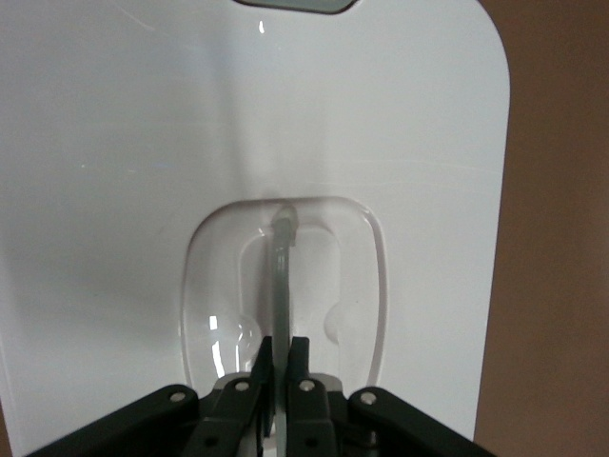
Estimate the true distance between pixel [326, 145] and pixel [563, 163].
Options: 31.4 cm | 8.3 cm | 16.2 cm
31.4 cm
What is the distance between the camera and pixel [428, 317]?
Options: 15.5 cm | 22.8 cm
22.8 cm
Length of the straight line joining pixel [139, 429] and pixel [428, 317]?
Options: 17.7 cm | 32.6 cm
17.7 cm
How far off is pixel [563, 163] from whoever took this picture?
Options: 71.7 cm | 37.5 cm
37.5 cm
i need the depth for pixel [539, 121]
Options: 70.8 cm | 273.3 cm | 36.1 cm | 139.1 cm
36.1 cm
